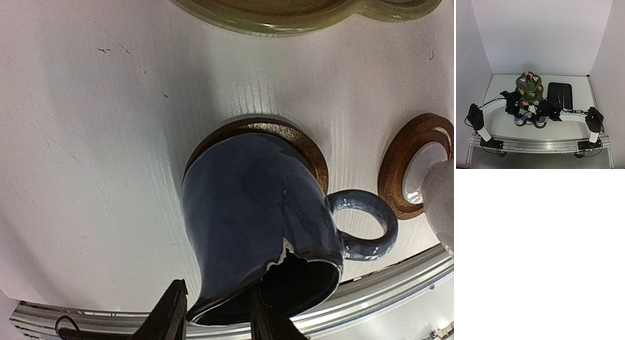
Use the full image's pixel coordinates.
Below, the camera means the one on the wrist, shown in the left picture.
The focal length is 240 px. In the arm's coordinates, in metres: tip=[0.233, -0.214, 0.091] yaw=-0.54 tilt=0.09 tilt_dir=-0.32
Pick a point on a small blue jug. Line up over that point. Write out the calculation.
Small blue jug: pixel (248, 205)
Spot straight below the gripper: (219, 290)
Error right in the image ≈ 0.016 m
Error up in the image ≈ 0.025 m
Image right, in the arm's axes = (cos(yaw), sin(yaw)) = (cos(-0.54), sin(-0.54)) = (0.858, -0.514)
Image up, in the arm's axes = (-sin(yaw), cos(yaw)) = (0.514, 0.858)
Move = error right × image right + error up × image up = 0.016 × (0.858, -0.514) + 0.025 × (0.514, 0.858) = (0.027, 0.013) m
Target = tip + move = (0.233, -0.214) + (0.027, 0.013) = (0.260, -0.201) m
Distance to move = √(0.027² + 0.013²) = 0.030 m
Already lined up (within 0.02 m)? 0.030 ≥ 0.02, so no
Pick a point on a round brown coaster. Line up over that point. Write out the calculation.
Round brown coaster: pixel (284, 130)
Spot straight below the gripper: (219, 290)
Error right in the image ≈ 0.050 m
Error up in the image ≈ 0.044 m
Image right, in the arm's axes = (cos(yaw), sin(yaw)) = (cos(-0.54), sin(-0.54)) = (0.858, -0.514)
Image up, in the arm's axes = (-sin(yaw), cos(yaw)) = (0.514, 0.858)
Move = error right × image right + error up × image up = 0.050 × (0.858, -0.514) + 0.044 × (0.514, 0.858) = (0.066, 0.012) m
Target = tip + move = (0.233, -0.214) + (0.066, 0.012) = (0.299, -0.202) m
Distance to move = √(0.066² + 0.012²) = 0.067 m
Already lined up (within 0.02 m)? 0.067 ≥ 0.02, so no
